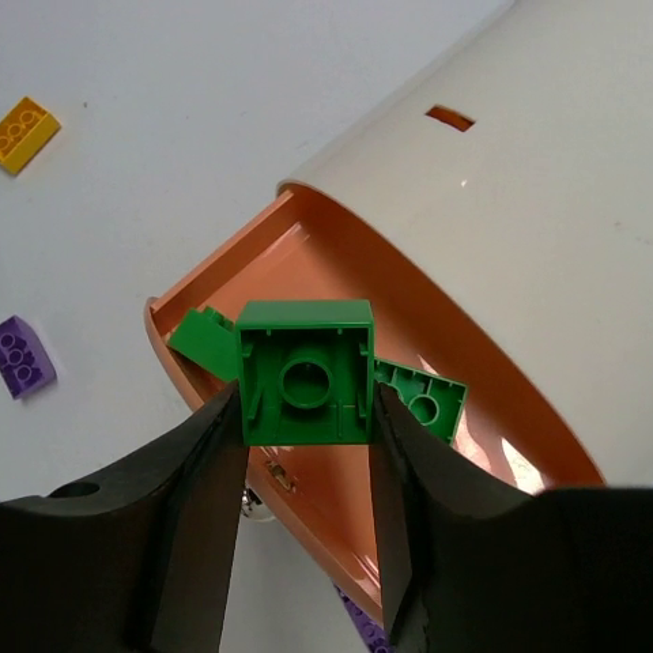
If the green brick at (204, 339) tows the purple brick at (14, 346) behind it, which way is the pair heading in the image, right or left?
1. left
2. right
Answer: 2
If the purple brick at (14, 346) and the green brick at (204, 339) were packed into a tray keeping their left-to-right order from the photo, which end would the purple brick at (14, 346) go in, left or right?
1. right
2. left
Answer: 2
